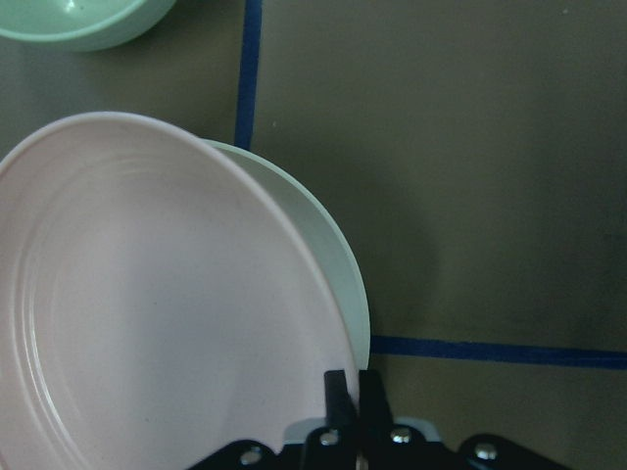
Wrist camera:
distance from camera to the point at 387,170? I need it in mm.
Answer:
around 253 mm
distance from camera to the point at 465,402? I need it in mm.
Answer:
around 251 mm
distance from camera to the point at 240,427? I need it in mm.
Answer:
around 176 mm
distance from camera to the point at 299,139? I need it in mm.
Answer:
around 255 mm
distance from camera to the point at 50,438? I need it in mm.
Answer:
around 216 mm
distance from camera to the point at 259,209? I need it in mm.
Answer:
around 154 mm
